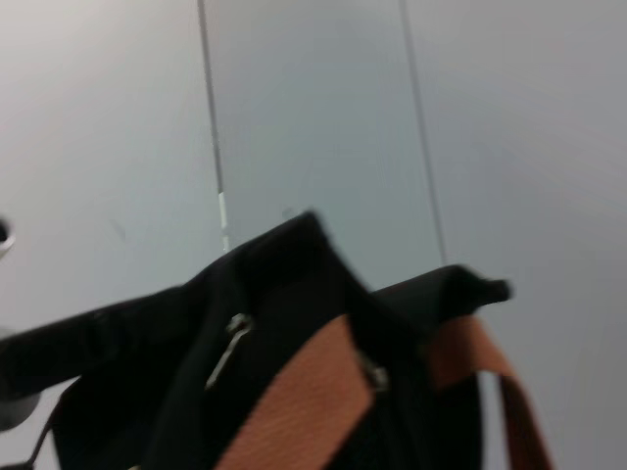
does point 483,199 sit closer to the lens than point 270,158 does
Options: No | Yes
Yes
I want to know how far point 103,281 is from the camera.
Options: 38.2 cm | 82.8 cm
82.8 cm
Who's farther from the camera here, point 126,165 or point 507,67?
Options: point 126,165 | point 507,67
point 126,165
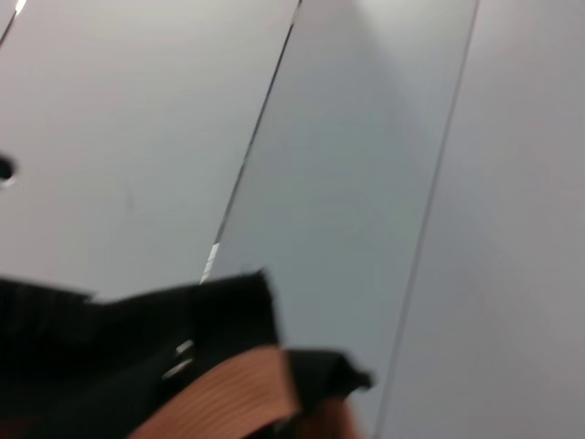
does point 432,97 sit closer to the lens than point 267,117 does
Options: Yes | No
Yes
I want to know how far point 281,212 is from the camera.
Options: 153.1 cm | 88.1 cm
88.1 cm
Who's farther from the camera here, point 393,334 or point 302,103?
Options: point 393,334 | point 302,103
point 302,103
